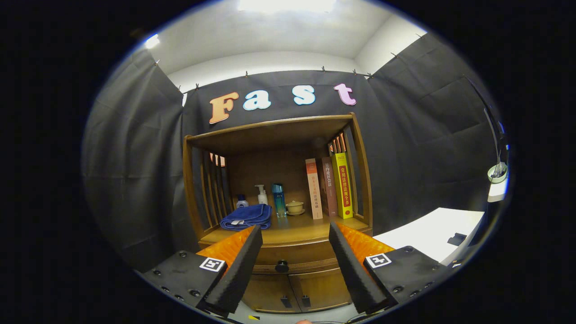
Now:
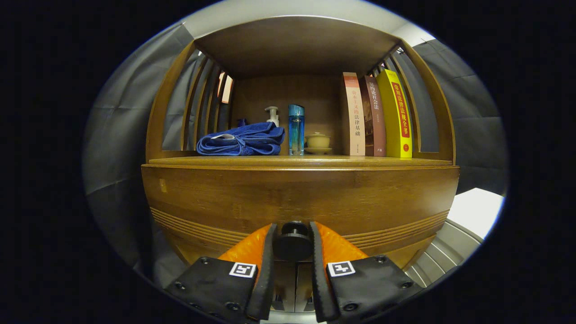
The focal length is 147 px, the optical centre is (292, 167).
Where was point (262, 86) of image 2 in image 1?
[249, 164]
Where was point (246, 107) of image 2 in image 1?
[239, 182]
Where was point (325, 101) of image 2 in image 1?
[297, 172]
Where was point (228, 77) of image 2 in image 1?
[221, 157]
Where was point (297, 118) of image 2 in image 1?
[279, 194]
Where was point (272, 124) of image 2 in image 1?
[263, 206]
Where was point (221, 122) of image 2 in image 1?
[225, 196]
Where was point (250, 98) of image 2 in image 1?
[242, 175]
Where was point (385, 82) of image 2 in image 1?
[335, 165]
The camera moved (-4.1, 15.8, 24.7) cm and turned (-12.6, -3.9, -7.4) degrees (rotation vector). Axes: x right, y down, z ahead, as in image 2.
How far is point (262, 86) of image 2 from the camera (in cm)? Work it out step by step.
In image 1: (249, 164)
Lens distortion: too large to triangulate
Depth by eye ≈ 49.3 cm
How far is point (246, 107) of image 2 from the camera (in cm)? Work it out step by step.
In image 1: (239, 182)
Lens distortion: too large to triangulate
Depth by eye ≈ 50.8 cm
